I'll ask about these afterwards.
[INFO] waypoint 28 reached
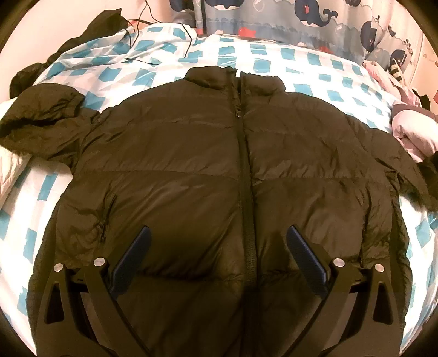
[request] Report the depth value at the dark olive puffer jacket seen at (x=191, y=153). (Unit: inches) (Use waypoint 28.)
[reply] 8.1 inches
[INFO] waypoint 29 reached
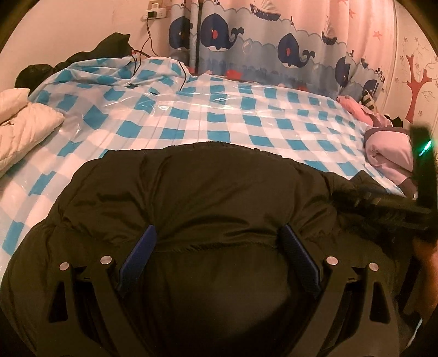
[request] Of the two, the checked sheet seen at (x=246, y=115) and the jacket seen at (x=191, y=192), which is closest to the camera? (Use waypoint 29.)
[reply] The jacket
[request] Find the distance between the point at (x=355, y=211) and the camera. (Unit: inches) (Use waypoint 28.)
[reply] 5.6 inches
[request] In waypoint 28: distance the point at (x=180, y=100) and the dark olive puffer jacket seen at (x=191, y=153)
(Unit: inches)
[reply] 6.0 inches
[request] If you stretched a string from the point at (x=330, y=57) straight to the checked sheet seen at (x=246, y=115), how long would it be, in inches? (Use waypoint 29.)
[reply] 34.4 inches
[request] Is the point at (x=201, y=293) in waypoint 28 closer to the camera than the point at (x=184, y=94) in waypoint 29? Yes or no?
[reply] Yes
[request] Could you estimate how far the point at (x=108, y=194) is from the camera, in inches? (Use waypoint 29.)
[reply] 4.8 inches
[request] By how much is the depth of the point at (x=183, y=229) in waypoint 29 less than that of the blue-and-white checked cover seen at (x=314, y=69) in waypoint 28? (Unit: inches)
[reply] 12.9 inches
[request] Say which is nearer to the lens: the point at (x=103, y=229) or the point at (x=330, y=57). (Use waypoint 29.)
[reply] The point at (x=103, y=229)
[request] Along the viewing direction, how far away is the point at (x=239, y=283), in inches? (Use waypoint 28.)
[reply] 4.5 inches
